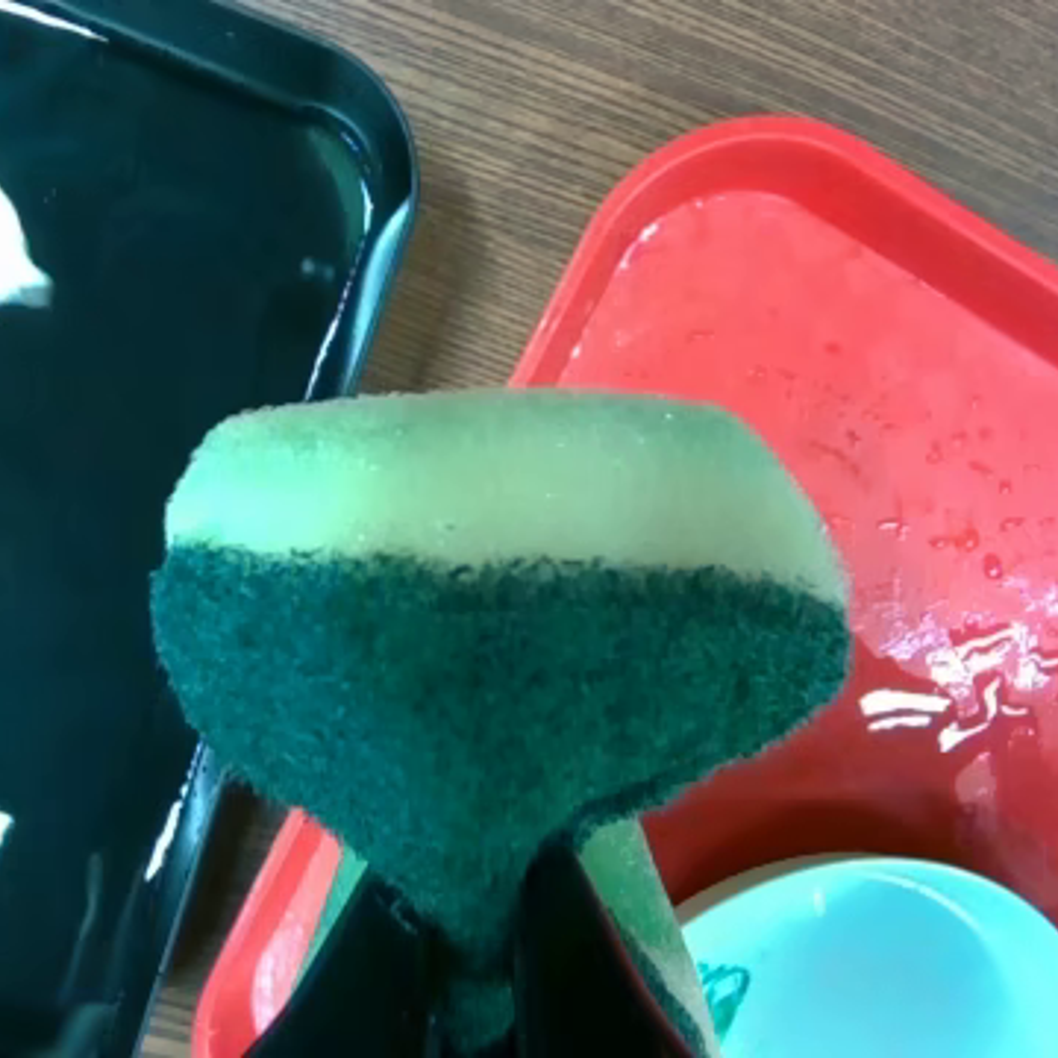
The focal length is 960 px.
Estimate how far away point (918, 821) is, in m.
0.276
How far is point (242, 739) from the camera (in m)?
0.074
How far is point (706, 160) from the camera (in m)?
0.222
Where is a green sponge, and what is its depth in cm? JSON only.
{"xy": [501, 586], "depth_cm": 6.8}
